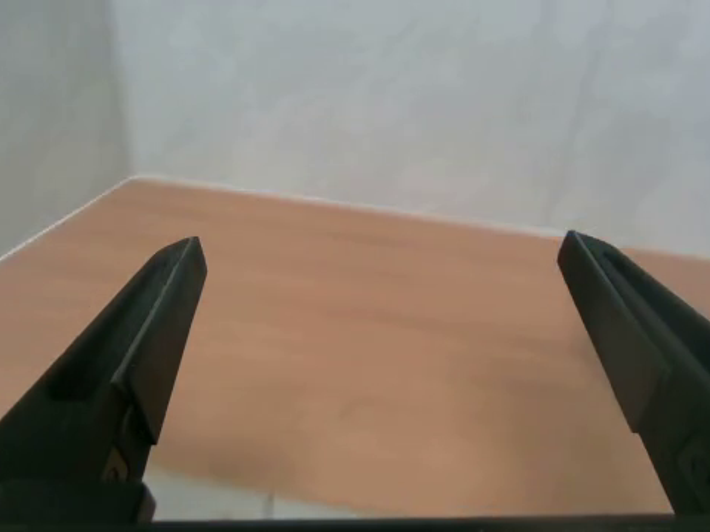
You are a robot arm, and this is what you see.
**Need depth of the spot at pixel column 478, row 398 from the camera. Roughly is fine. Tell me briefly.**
The depth is 51 cm.

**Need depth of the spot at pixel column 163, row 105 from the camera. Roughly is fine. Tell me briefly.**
The depth is 86 cm.

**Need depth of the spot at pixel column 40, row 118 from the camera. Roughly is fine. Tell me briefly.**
The depth is 69 cm.

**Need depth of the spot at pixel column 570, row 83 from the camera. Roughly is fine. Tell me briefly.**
The depth is 77 cm.

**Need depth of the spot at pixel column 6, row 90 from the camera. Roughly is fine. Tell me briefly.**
The depth is 63 cm.

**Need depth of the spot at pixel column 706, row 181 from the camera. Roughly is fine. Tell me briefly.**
The depth is 82 cm.

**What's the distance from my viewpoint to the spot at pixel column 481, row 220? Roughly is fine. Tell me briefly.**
Its depth is about 90 cm.

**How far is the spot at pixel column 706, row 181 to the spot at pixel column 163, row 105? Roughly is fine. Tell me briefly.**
Approximately 96 cm.

